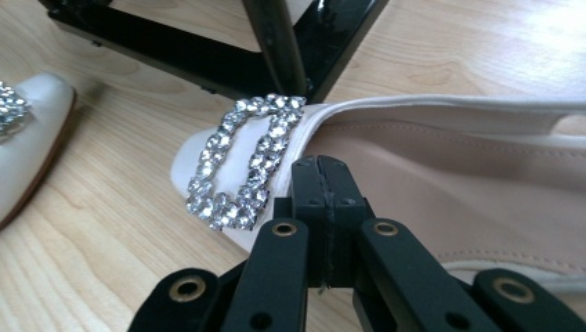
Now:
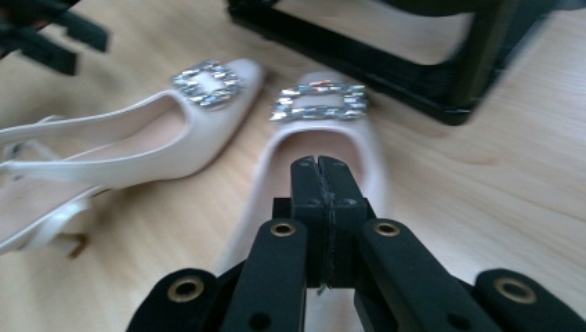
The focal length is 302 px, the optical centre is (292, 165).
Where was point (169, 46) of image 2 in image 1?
out of view
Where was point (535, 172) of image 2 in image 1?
[383, 168]
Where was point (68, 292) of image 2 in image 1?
out of view
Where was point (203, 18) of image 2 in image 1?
[29, 27]
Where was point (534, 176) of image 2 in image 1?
[382, 174]
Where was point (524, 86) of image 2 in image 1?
[371, 63]
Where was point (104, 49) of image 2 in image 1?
out of view
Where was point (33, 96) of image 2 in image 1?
out of view
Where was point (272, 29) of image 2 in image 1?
[97, 32]
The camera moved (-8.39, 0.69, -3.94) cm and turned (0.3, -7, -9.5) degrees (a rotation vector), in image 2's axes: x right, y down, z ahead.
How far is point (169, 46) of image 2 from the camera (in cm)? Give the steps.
Match in image 1: out of view, so can't triangulate
Estimated depth ≈ 34.2 cm
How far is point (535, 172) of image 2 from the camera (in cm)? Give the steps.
Match in image 1: (383, 168)
Lens distortion: small
With the camera's turn undone = (383, 168) rotated by (-0.3, 7, 9.5) degrees = (423, 189)
Shift in x = 423 - 535 = -112 px
Pixels from centre = 423 - 292 = 131 px
Depth = (focal length × move right - pixels from centre × move ahead) / shift = (302 × (-8.39) - 131 × (-3.94)) / (-112) = (-2533.78 - (-516.14)) / (-112) = -2017.64 / (-112) = 18.0 cm
